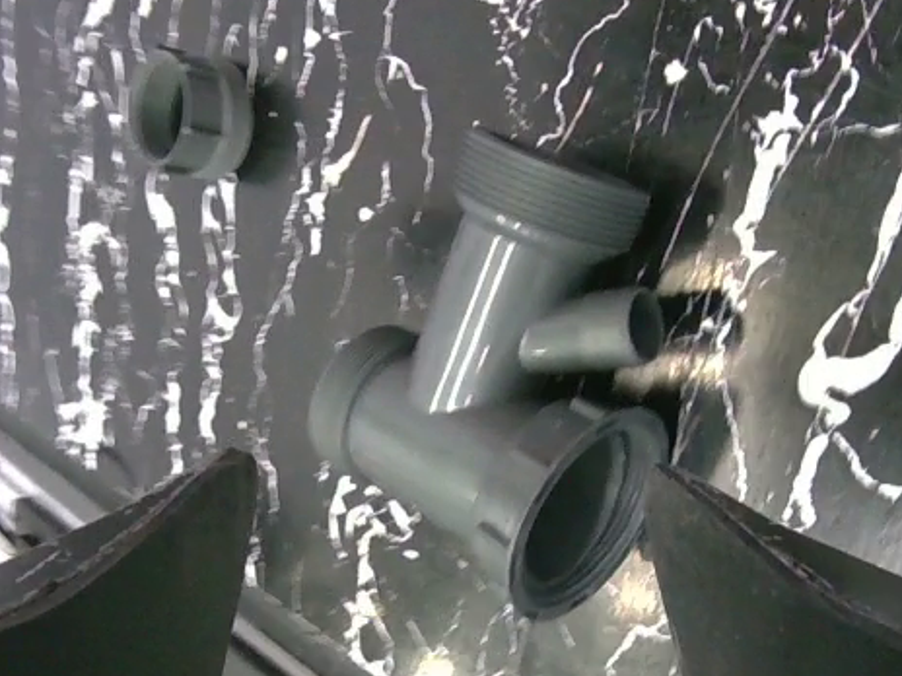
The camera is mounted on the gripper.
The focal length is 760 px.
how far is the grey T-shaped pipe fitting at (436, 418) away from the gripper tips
8.5 cm
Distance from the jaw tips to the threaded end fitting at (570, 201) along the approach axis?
8.4 cm
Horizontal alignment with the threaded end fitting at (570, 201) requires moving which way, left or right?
Right
